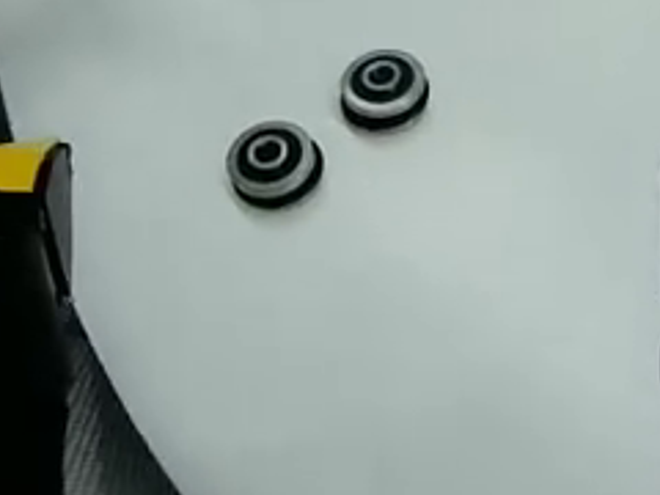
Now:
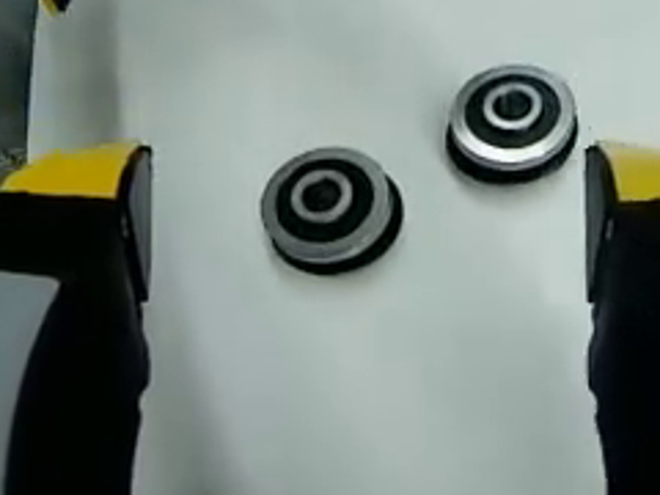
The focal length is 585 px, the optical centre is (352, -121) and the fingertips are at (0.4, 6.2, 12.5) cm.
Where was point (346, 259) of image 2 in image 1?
[288, 193]
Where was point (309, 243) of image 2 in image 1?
[261, 184]
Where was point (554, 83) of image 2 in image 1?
[407, 58]
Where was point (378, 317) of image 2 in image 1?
[316, 234]
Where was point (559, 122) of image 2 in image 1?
[414, 82]
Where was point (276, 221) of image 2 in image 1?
[237, 171]
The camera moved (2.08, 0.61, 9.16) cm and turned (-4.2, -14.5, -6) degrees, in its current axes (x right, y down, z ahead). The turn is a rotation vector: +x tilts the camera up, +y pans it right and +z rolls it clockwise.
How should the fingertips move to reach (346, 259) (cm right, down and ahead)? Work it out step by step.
Match in image 1: (288, 193)
Lens distortion: too large to triangulate
Depth by eye ≈ 14.2 cm
Right of the camera ≈ -0.2 cm
Down from the camera ≈ 10.9 cm
Offset = (right, down, depth) − fingertips = (-0.2, 10.9, 14.2) − (0.4, 6.2, 12.5) = (-0.6, 4.7, 1.7) cm
Between the fingers? no
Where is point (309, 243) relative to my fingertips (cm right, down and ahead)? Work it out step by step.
Match in image 1: (261, 184)
Lens distortion: too large to triangulate
Depth by eye ≈ 14.6 cm
Right of the camera ≈ -1.3 cm
Down from the camera ≈ 10.6 cm
Offset = (right, down, depth) − fingertips = (-1.3, 10.6, 14.6) − (0.4, 6.2, 12.5) = (-1.7, 4.4, 2.1) cm
Between the fingers? no
